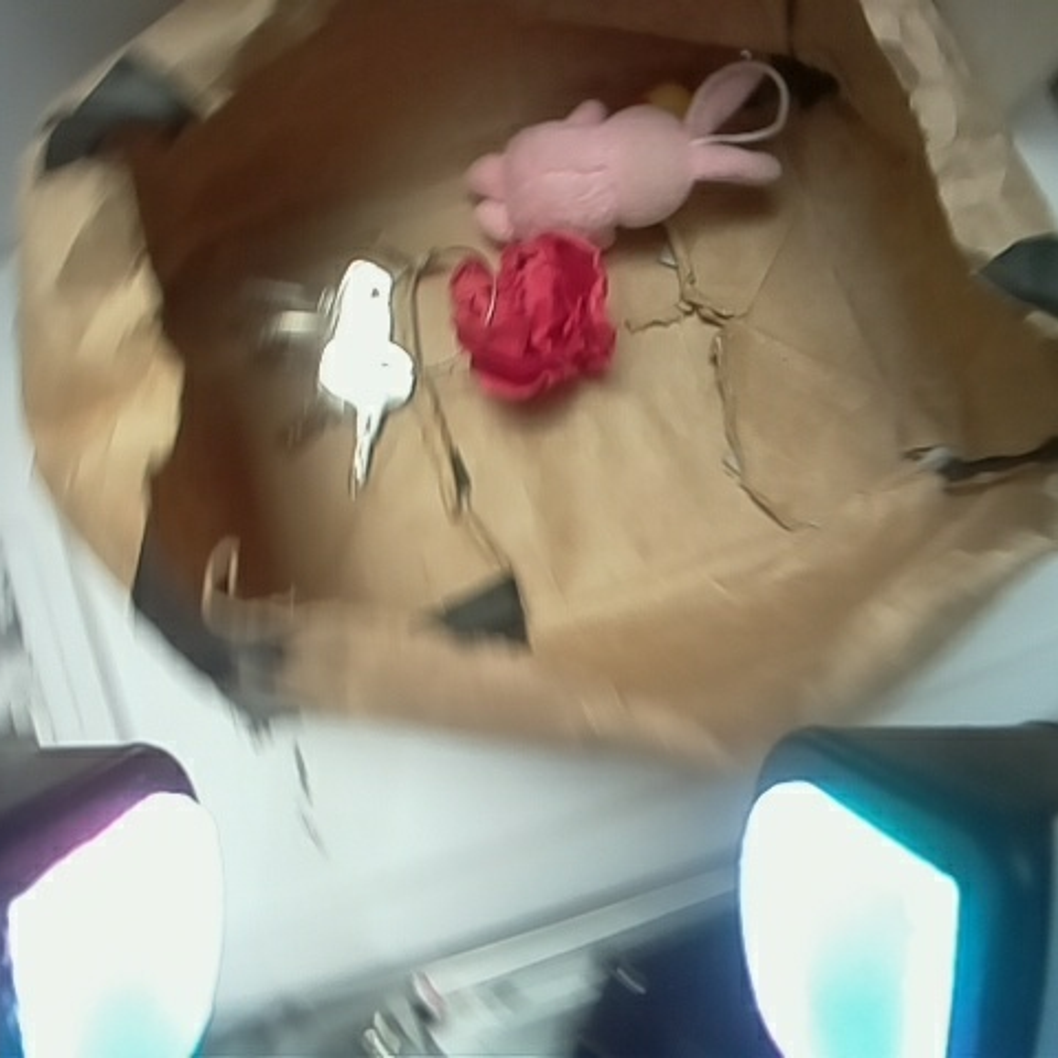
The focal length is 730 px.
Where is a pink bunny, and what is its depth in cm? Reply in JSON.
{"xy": [589, 175], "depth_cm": 23.5}
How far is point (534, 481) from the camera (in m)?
0.261
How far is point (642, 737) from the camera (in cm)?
12.9
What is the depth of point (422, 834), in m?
0.252
